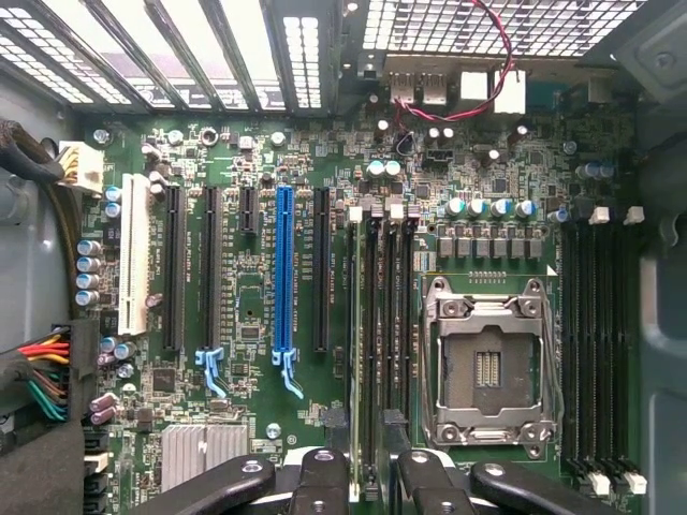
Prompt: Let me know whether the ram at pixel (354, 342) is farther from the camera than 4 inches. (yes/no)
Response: Yes.

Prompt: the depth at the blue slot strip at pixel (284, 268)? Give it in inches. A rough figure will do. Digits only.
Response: 9

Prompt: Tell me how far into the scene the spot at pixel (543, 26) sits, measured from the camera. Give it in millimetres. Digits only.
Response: 187

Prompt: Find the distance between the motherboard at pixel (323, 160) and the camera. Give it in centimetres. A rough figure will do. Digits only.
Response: 24

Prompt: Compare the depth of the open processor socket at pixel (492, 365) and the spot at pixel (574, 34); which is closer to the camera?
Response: spot at pixel (574, 34)

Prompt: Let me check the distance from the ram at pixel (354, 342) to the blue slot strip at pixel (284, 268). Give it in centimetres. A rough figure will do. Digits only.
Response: 6

